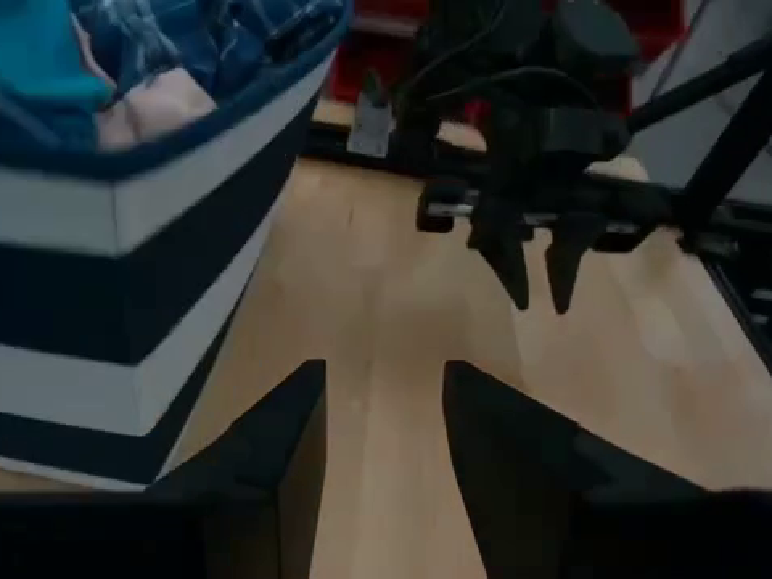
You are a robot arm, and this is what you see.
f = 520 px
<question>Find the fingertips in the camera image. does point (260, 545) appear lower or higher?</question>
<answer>lower</answer>
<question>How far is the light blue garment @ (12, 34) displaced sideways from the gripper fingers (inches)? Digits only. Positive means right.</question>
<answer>-7.2</answer>
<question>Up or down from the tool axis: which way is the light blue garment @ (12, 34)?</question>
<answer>up</answer>
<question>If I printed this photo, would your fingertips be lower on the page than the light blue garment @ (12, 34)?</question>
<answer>yes</answer>
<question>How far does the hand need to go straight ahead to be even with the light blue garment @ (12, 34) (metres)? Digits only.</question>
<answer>0.205</answer>
